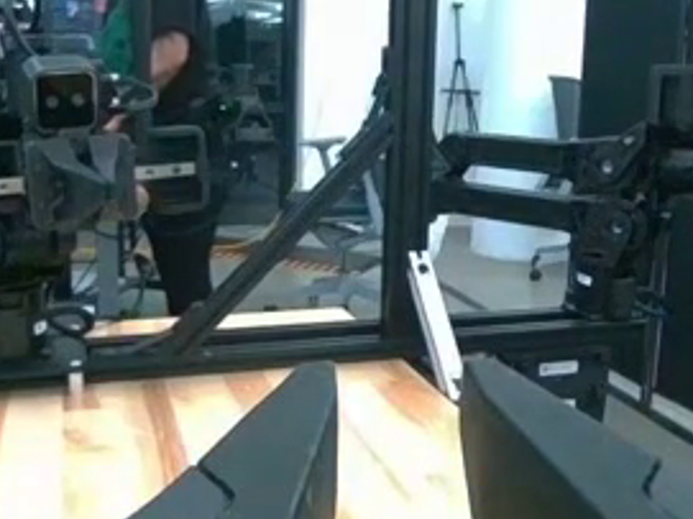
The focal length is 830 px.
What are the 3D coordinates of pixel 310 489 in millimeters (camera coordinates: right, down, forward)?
(-3, 20, 72)

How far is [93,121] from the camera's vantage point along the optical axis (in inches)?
22.62

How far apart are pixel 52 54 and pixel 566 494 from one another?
56.3 cm

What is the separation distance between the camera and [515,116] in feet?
12.518

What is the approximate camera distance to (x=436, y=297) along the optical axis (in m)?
0.800

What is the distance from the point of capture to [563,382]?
90.8 centimetres

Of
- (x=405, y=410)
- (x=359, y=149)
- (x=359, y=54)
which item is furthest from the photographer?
(x=359, y=54)

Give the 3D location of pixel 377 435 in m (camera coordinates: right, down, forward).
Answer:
(0.024, 0.142, 0.670)

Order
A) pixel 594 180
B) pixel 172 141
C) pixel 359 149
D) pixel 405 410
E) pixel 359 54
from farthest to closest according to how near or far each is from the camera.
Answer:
pixel 359 54 > pixel 594 180 > pixel 359 149 > pixel 405 410 > pixel 172 141

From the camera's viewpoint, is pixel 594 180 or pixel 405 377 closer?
pixel 405 377

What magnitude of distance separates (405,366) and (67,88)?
428 mm

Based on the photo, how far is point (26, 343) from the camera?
0.736 m

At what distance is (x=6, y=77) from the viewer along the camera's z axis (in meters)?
0.601

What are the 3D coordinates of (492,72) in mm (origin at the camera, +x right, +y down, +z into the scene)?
(689, -885, 3945)

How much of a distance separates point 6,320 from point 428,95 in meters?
0.442

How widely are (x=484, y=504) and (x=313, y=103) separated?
3.827 meters

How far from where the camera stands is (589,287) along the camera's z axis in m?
0.941

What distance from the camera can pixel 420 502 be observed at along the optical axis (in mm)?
566

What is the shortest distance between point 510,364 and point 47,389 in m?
0.468

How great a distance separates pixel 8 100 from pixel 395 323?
425 millimetres

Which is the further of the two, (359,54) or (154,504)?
(359,54)

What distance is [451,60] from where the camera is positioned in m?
4.058

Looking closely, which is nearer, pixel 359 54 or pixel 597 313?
pixel 597 313
